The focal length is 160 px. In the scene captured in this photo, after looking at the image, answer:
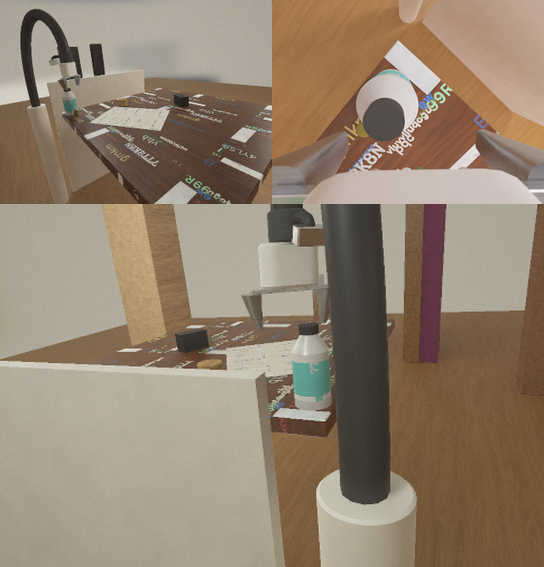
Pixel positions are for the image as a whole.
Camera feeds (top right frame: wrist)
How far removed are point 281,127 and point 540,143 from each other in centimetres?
161.1

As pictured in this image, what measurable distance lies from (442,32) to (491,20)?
1.212ft

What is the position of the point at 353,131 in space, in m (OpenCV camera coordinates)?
(-0.085, 0.045, 0.252)

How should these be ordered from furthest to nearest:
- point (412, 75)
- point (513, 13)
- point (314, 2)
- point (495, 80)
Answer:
point (314, 2), point (495, 80), point (513, 13), point (412, 75)

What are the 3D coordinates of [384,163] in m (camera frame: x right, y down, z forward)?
(-0.039, 0.101, 0.270)

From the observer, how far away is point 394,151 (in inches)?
10.44

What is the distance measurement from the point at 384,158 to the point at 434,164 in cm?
8.4

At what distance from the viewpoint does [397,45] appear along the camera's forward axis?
8.80 inches

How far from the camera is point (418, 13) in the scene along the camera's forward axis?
0.84m

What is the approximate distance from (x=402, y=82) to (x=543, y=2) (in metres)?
0.28

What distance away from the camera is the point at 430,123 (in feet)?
0.84

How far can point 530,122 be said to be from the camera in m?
1.03

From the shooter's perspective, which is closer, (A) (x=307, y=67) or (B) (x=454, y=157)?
(B) (x=454, y=157)

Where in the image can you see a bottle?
[385,109]

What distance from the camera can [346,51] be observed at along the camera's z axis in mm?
864

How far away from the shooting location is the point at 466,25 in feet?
1.68

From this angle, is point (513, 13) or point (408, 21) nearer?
point (513, 13)

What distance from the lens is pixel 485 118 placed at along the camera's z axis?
1007 millimetres
